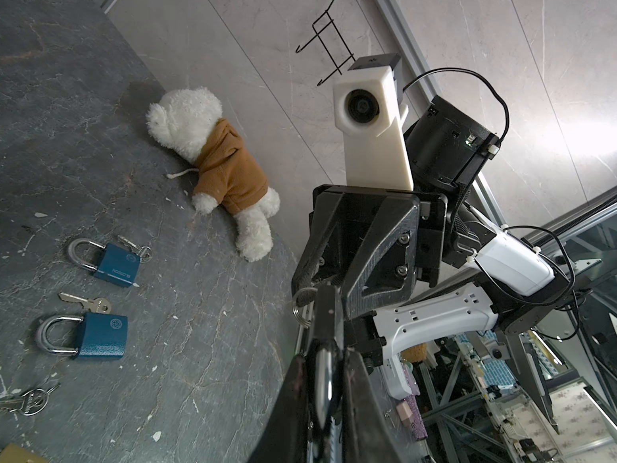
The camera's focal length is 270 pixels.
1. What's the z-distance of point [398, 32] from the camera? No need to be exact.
52 centimetres
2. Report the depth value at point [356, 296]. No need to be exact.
13 centimetres
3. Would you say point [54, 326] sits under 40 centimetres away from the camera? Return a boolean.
true
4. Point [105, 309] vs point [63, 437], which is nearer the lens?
point [63, 437]
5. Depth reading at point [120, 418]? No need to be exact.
25 centimetres
